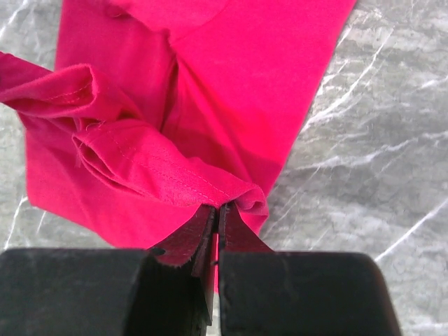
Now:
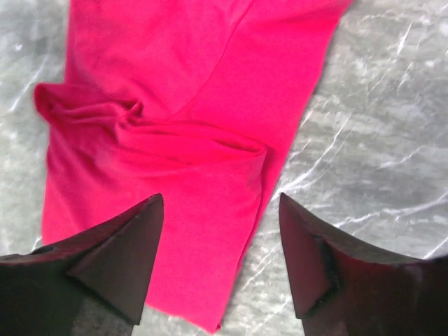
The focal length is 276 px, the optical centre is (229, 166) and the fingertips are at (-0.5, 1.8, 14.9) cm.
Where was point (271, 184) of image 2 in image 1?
[302, 113]
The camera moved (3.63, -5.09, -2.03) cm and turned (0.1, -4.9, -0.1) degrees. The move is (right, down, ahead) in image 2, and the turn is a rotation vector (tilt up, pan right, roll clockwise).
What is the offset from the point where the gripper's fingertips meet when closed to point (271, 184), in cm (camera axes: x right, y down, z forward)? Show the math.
Match in image 1: (302, 113)
Lens distortion: small
Corrected for the turn = (302, 113) rotated by (-0.1, 4.9, 0.1) degrees = (328, 112)
Disparity in y = 112 - 184 = -72 px
Pixels from centre = 112 - 166 = -54 px
Depth = (focal length * move down - pixels from centre * move ahead) / disparity = (276 * (-5.09) - (-54) * (-2.03)) / (-72) = (-1404.84 - 109.62) / (-72) = -1514.46 / (-72) = 21.0 cm
Right of the camera = (x - centre x) * depth / focal length = (271 - 229) * 21.0 / 276 = 3.2 cm
Down from the camera = (y - centre y) * depth / focal length = (184 - 166) * 21.0 / 276 = 1.4 cm
From the fingertips = (right, down, depth) - fingertips = (3.2, 1.4, 21.0) - (-0.5, 1.8, 14.9) = (3.7, -0.4, 6.1) cm
Between the fingers? no
